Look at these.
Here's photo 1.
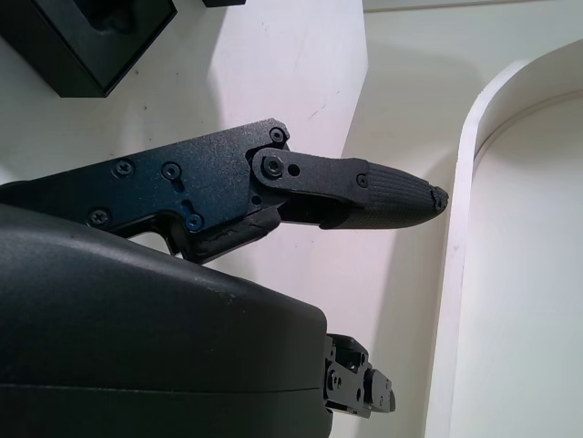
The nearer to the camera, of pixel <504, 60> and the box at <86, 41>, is the box at <86, 41>.
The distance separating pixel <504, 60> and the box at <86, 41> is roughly 1431 mm.
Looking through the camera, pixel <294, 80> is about 533 mm away.
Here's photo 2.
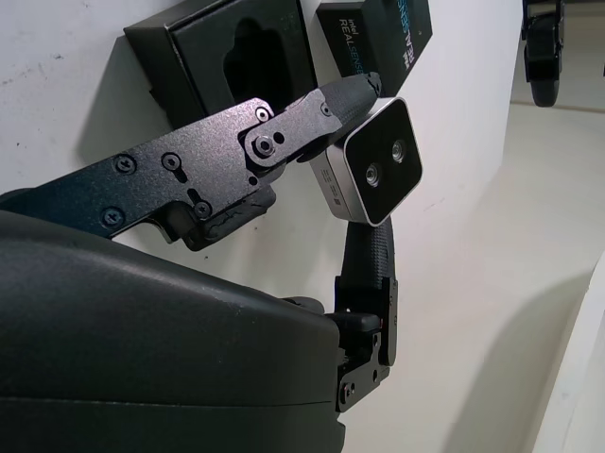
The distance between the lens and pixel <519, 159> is 1280 mm.
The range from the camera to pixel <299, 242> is 358 mm.
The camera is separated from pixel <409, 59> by 356 mm.
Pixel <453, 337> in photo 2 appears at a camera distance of 908 mm.
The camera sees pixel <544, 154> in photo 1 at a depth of 998 mm.
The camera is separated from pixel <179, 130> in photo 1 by 316 mm.
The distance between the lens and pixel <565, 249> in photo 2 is 1022 mm.
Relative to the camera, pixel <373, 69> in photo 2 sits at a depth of 321 mm.
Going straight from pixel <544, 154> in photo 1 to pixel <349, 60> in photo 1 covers 641 mm.
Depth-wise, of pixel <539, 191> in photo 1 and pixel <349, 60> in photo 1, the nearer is pixel <349, 60> in photo 1.
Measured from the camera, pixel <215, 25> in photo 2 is 189 mm away.
